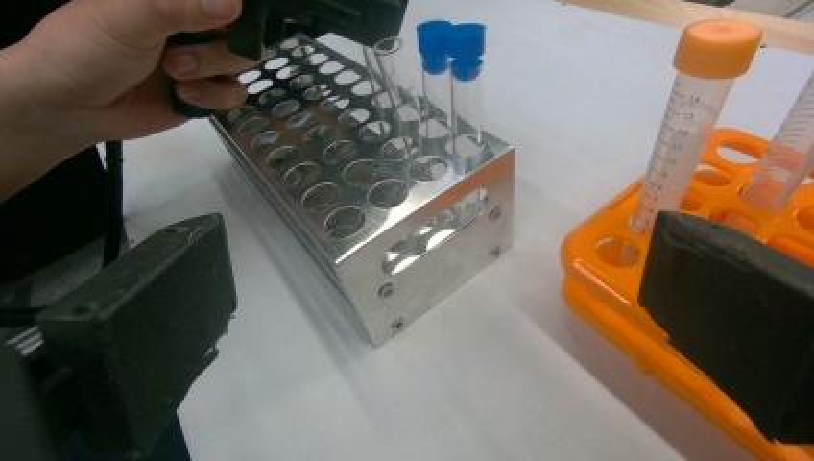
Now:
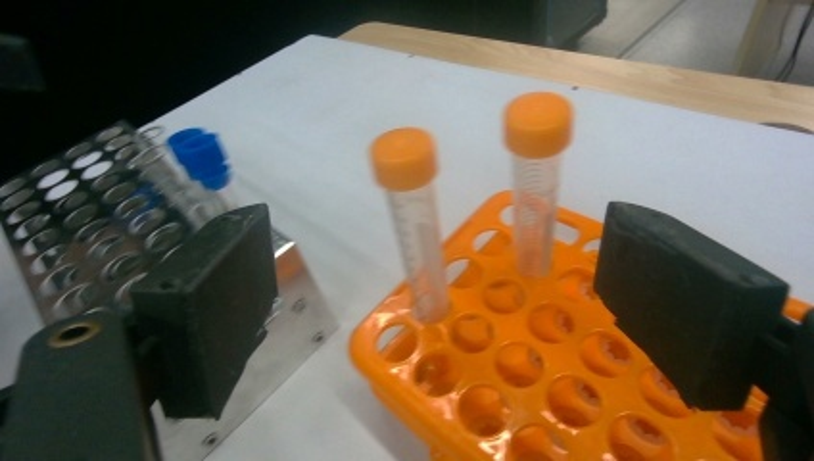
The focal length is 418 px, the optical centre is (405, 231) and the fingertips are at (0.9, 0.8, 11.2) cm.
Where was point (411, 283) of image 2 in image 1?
[646, 190]
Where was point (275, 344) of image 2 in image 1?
[467, 246]
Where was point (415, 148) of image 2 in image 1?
[744, 33]
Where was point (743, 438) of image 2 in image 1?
out of view
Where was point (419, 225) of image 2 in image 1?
[702, 123]
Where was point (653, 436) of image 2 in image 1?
out of view
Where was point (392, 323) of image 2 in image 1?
[610, 230]
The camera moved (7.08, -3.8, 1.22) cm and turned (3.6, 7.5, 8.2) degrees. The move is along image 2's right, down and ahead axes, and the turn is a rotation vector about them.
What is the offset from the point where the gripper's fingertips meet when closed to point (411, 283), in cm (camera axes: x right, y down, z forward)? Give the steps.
Same point in image 1: (646, 190)
Lens distortion: small
Corrected for the turn = (646, 190) rotated by (-3.6, -7.5, -8.2) degrees = (571, 190)
Disparity in x = 571 − 411 = 160 px
Pixels from centre = 571 − 405 = 166 px
Depth = (focal length × move right − pixels from centre × move ahead) ÷ disparity = (418 × 7.08 − 166 × 1.22) ÷ 160 = (2959.44 − 202.52) ÷ 160 = 2756.92 ÷ 160 = 17.2 cm
Right of the camera = (x − centre x) × depth ÷ focal length = (411 − 405) × 17.2 ÷ 418 = 0.2 cm
Down from the camera = (y − centre y) × depth ÷ focal length = (283 − 231) × 17.2 ÷ 418 = 2.1 cm
From the fingertips = (right, down, depth) − fingertips = (0.2, 2.1, 17.2) − (0.9, 0.8, 11.2) = (-0.7, 1.3, 6.0) cm
Between the fingers? no
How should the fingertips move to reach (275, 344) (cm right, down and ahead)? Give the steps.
Same point in image 1: (467, 246)
Lens distortion: small
Corrected for the turn = (467, 246) rotated by (-3.6, -7.5, -8.2) degrees = (415, 267)
Disparity in x = 415 − 275 = 140 px
Pixels from centre = 415 − 405 = 10 px
Depth = (focal length × move right − pixels from centre × move ahead) ÷ disparity = (418 × 7.08 − 10 × 1.22) ÷ 140 = (2959.44 − 12.2) ÷ 140 = 2947.24 ÷ 140 = 21.1 cm
Right of the camera = (x − centre x) × depth ÷ focal length = (275 − 405) × 21.1 ÷ 418 = -6.6 cm
Down from the camera = (y − centre y) × depth ÷ focal length = (344 − 231) × 21.1 ÷ 418 = 5.7 cm
From the fingertips = (right, down, depth) − fingertips = (-6.6, 5.7, 21.1) − (0.9, 0.8, 11.2) = (-7.5, 4.9, 9.9) cm
Between the fingers? no
